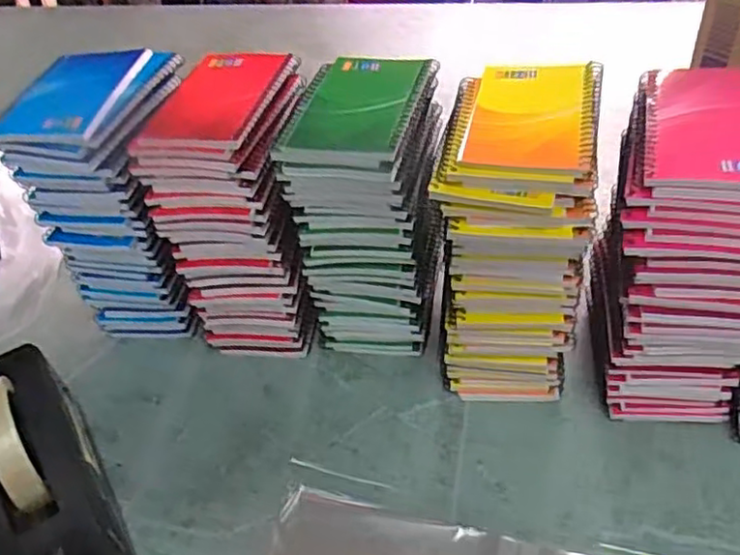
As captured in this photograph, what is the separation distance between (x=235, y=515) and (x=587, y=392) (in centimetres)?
30.2

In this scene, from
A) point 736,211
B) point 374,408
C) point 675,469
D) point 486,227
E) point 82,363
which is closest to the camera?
point 736,211

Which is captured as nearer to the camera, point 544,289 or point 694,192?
point 694,192

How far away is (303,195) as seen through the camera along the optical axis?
49.3 centimetres

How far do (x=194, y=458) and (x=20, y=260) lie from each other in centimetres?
28.3

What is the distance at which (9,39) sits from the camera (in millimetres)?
1256

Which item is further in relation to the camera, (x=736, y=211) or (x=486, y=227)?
(x=486, y=227)

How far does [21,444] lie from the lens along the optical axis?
1.500 feet

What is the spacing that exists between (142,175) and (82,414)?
222 mm

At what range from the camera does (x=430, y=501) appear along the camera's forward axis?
0.503 metres

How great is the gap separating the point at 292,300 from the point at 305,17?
2.714ft

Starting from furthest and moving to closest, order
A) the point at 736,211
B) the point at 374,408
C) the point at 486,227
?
the point at 374,408 > the point at 486,227 > the point at 736,211

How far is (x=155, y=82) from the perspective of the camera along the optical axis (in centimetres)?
57.1

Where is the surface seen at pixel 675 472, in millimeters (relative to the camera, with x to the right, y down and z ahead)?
(231, 147, 496)

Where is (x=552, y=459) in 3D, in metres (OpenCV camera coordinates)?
(0.141, 0.140, 0.507)

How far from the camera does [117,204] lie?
21.55 inches

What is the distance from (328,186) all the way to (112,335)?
31.4 cm

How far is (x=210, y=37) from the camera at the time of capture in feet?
4.135

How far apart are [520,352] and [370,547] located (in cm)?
18.7

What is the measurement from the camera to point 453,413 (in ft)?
1.813

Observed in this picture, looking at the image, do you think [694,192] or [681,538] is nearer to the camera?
[694,192]

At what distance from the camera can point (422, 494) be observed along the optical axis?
0.508m

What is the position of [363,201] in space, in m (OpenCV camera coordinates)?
(-0.005, -0.057, 0.493)
